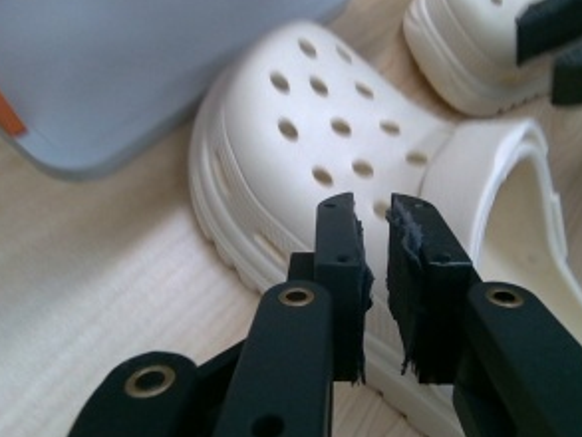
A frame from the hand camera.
> I want to know how far the spot at pixel column 205, row 398 is from the camera. I need it in centimetres. Digits only.
6.6
> distance camera the spot at pixel column 569, row 237
I need it in centimetres. Digits only.
27.5
> The spot at pixel column 455, row 304 or the spot at pixel column 416, row 116, farther from camera?
spot at pixel column 416, row 116
> What's the distance between the spot at pixel column 455, row 304 and the spot at pixel column 400, row 249, in centimetres? Digits only.
1.9
> please estimate depth for the spot at pixel column 559, row 96
I need it in centimetres. Digits only.
15.9
> For this image, is the spot at pixel column 481, row 132 less than 40 cm away from the camera? (Y/N)
Y
